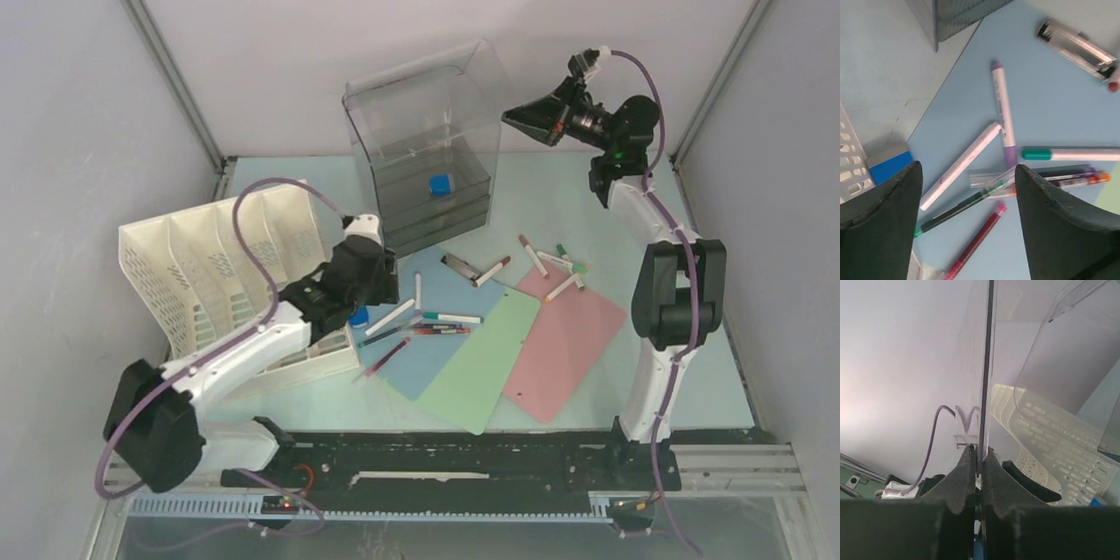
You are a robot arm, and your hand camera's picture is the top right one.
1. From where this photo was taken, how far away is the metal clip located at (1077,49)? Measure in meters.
Around 0.289 m
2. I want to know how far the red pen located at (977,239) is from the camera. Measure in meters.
Around 0.269 m
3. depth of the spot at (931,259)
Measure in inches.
Around 10.5 in
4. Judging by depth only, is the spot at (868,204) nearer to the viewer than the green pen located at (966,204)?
Yes
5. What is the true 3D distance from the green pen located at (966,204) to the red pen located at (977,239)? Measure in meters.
Around 0.042 m
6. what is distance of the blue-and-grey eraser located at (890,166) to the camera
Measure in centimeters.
Around 24.4 cm
